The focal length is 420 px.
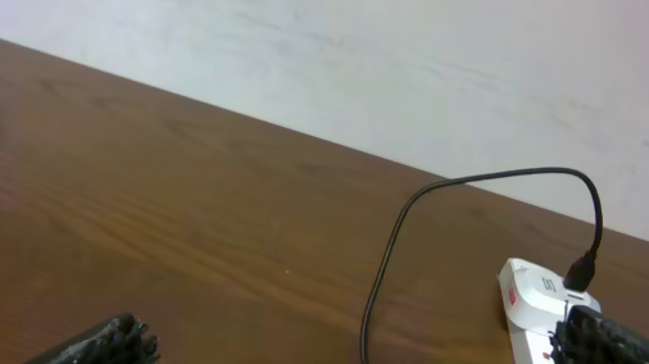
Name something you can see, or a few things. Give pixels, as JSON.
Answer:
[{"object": "thin black charger cable", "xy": [370, 304]}]

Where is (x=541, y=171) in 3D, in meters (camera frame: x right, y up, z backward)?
(0.306, 0.015, -0.570)

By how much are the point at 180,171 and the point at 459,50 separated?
375 millimetres

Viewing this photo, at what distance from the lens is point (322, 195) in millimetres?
480

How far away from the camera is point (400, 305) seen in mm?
346

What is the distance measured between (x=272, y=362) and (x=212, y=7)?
19.71 inches

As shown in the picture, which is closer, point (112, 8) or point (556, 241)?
point (556, 241)

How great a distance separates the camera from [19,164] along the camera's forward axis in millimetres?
426

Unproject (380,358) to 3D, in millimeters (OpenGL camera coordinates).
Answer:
(41, -128, -294)

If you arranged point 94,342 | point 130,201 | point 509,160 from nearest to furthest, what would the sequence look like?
point 94,342, point 130,201, point 509,160

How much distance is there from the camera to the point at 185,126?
57.5 cm

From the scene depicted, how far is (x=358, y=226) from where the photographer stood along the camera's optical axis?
0.438 metres

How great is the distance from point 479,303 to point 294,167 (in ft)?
0.896

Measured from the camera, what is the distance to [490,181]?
59.8cm

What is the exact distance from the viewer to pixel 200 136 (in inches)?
21.89

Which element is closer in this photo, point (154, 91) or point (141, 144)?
point (141, 144)

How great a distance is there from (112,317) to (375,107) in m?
0.426

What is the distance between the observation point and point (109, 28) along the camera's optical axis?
65.2 centimetres
